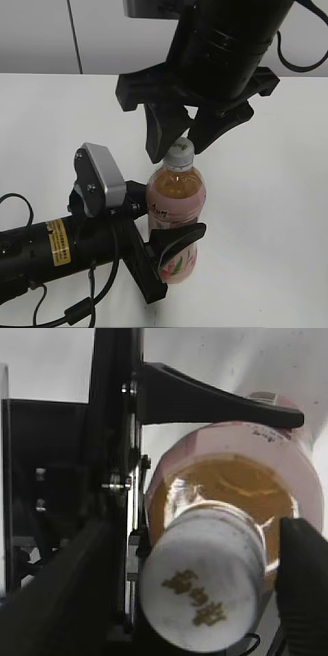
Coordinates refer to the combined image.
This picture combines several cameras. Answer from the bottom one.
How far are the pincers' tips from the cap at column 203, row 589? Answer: 0.015 meters
